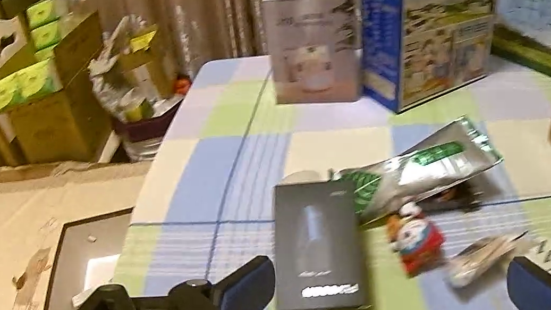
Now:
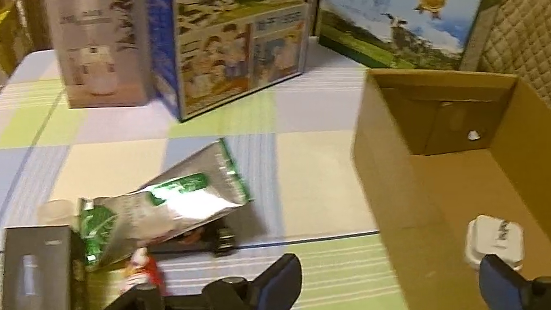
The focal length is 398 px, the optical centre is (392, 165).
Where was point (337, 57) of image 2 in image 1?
[507, 64]
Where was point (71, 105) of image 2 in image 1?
[279, 101]
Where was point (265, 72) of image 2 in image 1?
[461, 73]
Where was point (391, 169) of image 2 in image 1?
out of view
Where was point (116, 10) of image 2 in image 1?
[338, 14]
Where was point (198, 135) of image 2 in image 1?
[419, 123]
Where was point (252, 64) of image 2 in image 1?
[453, 65]
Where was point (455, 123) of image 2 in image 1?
out of view
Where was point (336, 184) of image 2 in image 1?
[547, 154]
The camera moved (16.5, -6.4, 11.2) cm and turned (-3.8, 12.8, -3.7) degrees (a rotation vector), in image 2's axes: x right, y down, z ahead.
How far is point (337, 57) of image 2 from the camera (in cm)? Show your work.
In image 1: (507, 64)
Lens distortion: too large to triangulate
Estimated depth ≈ 67.6 cm
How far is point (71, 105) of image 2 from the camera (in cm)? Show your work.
In image 1: (279, 101)
Lens distortion: too large to triangulate
Estimated depth ≈ 43.2 cm
